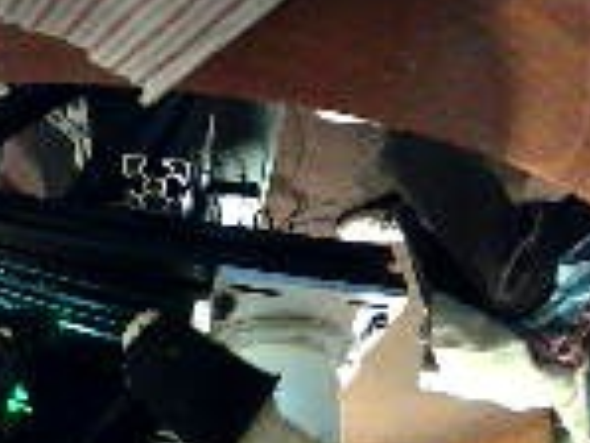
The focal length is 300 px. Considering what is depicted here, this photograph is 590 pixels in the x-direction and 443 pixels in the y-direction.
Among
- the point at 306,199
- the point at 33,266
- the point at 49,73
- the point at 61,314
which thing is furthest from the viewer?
the point at 306,199

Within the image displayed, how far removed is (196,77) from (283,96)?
0.022 metres

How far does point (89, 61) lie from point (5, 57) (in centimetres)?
2.8

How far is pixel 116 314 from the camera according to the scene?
0.204 metres

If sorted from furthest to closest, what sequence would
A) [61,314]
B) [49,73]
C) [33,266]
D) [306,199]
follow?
[306,199] > [61,314] > [33,266] > [49,73]

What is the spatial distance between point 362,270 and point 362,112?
0.146 metres

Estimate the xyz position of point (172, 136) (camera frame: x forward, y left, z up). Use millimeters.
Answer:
(207, 88, 65)

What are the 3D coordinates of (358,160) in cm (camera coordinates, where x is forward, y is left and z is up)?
(90.0, -18.7, 17.0)

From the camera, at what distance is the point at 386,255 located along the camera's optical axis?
23.0 cm

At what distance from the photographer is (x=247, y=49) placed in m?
0.063

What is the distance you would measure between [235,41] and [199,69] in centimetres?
1.1

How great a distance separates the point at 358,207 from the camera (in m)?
1.009

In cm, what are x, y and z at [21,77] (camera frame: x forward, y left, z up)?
(5.3, 7.2, 4.2)

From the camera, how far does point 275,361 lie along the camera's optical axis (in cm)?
18.9

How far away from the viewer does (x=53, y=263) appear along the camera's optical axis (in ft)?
0.548

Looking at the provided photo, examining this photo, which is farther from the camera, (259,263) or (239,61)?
(259,263)

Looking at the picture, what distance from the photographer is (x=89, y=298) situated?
0.630ft

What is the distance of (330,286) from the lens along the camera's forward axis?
19.2cm

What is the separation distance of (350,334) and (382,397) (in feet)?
7.487

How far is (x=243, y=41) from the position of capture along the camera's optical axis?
6.2cm

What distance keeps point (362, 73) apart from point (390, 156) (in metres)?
0.688

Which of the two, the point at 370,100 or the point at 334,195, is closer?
the point at 370,100
